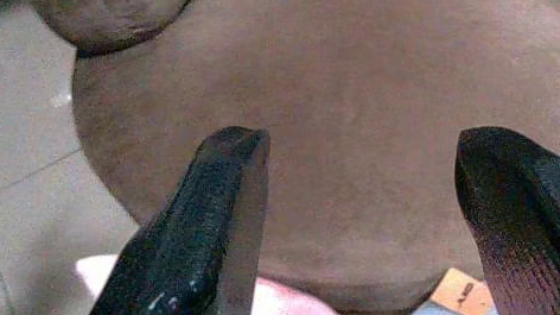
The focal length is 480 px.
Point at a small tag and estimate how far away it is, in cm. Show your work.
Pixel: (459, 291)
Opposite edges: (440, 283), (490, 308)
Size in the image = √((490 - 440)² + (308 - 283)²) = 56 px
Physical size ≈ 4.5 cm
Depth = focal length · physical size / size in the image = 480 · 4.5 / 56 = 38.6 cm
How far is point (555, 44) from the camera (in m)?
0.553
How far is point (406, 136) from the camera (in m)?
0.462
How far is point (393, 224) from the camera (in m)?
0.431
